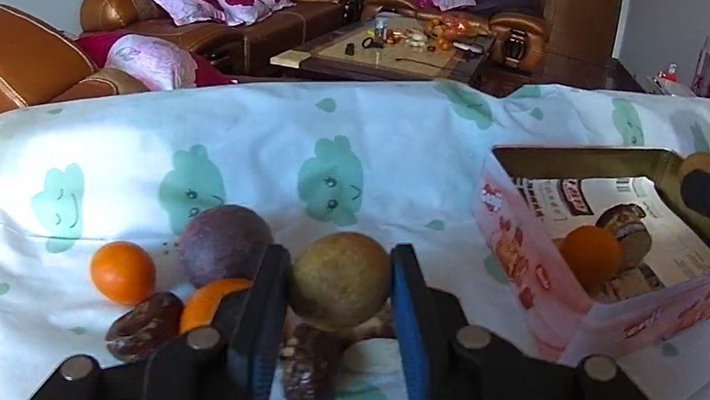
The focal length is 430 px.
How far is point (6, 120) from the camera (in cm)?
25.7
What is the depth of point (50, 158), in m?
0.247
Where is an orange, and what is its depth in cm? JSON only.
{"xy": [121, 269], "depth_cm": 19.0}
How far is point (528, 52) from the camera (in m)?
3.112
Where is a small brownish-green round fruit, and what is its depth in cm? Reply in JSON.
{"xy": [341, 275], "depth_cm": 10.4}
